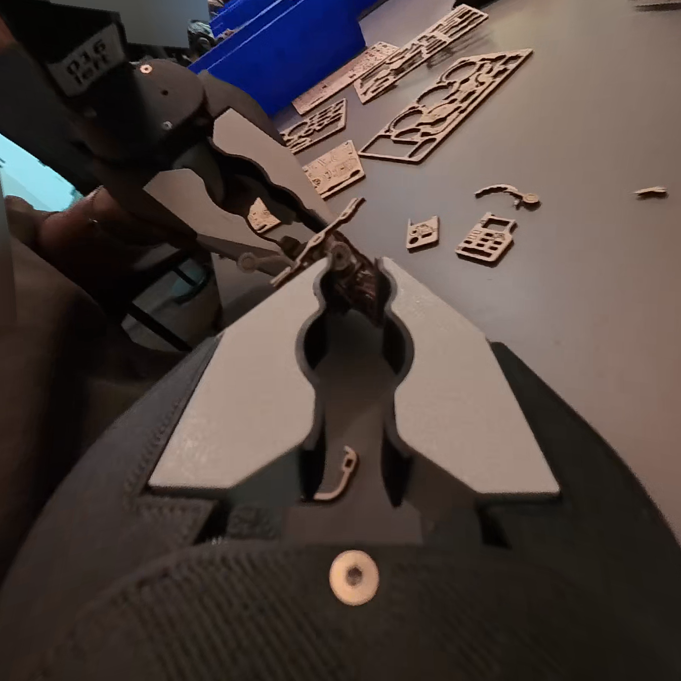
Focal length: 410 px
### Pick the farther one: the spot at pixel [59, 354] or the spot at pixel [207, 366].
That would be the spot at pixel [59, 354].

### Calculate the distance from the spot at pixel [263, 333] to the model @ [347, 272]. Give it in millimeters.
About 67 millimeters.

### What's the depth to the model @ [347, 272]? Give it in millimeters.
Estimated at 156 millimeters.

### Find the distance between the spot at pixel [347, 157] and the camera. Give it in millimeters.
Around 394 millimeters.

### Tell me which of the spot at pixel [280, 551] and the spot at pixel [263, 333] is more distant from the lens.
The spot at pixel [263, 333], it's more distant.

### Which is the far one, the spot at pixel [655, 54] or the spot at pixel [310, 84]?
The spot at pixel [310, 84] is further away.

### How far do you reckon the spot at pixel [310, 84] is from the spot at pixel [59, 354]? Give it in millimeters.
That's roughly 568 millimeters.

